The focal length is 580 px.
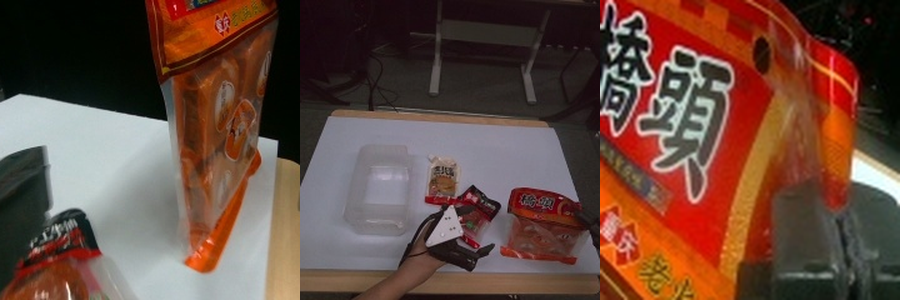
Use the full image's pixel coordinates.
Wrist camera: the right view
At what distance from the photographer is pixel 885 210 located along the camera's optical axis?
0.318 feet

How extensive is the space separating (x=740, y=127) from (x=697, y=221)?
2.4 cm

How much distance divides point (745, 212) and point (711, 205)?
1.1cm

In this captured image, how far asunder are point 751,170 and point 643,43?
4.9cm

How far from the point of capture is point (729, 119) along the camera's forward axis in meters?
0.116

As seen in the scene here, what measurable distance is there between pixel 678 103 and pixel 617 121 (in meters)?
0.028

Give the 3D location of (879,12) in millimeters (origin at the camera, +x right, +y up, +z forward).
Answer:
(492, 515, 2234)

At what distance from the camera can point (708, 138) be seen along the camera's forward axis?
0.400 feet

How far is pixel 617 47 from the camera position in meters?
0.153

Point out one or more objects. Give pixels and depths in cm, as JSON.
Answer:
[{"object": "bag", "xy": [665, 113], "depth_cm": 13.4}]

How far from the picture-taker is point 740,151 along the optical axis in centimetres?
11.4

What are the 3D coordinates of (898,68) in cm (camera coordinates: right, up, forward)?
(53.1, 28.7, 209.1)

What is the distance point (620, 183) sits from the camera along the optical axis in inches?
5.86

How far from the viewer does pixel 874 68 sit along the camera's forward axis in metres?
2.309

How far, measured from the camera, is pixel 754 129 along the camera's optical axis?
111 millimetres
